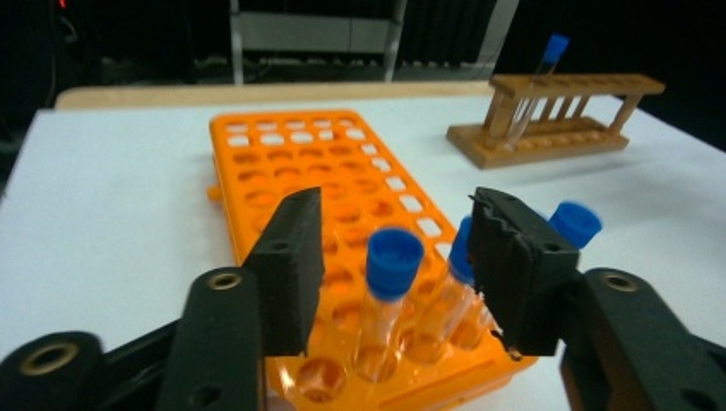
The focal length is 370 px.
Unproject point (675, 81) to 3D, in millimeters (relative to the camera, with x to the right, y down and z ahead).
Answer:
(854, -343, 1009)

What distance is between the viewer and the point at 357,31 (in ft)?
5.806

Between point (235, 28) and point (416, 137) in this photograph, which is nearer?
point (416, 137)

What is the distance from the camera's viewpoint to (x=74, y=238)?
0.237m

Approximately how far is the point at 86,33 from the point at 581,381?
2.084m

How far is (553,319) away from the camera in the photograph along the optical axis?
2.96 inches

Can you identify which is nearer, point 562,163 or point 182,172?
point 182,172

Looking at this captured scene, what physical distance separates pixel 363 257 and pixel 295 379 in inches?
2.81

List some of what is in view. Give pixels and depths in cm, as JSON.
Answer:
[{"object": "blue-capped tube", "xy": [389, 297], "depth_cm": 11.4}, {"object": "orange rack", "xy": [283, 161], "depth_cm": 25.9}]

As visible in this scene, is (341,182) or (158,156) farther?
(158,156)

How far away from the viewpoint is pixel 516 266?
3.04 inches

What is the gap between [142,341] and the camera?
0.065m

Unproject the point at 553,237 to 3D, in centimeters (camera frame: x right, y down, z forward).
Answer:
(3.9, 0.6, 7.6)

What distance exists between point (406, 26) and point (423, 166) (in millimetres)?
2232

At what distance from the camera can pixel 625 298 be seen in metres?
0.062

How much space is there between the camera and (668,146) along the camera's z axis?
507 mm

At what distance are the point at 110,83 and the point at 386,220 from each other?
76.34 inches

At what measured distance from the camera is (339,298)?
0.173 meters
